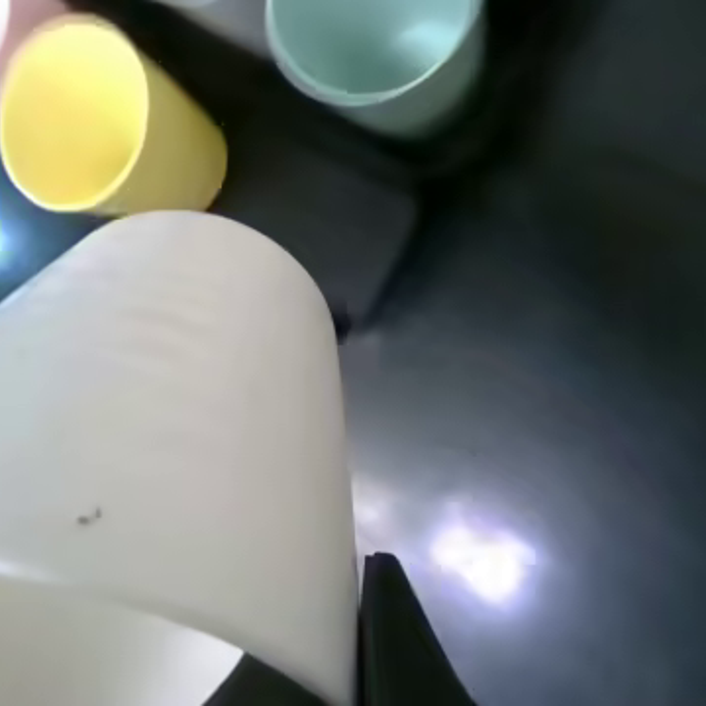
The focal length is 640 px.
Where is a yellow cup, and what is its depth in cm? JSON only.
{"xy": [108, 140], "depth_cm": 29.0}
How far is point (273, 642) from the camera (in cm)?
6.0
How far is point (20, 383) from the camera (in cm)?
7.3
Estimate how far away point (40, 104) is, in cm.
27.0
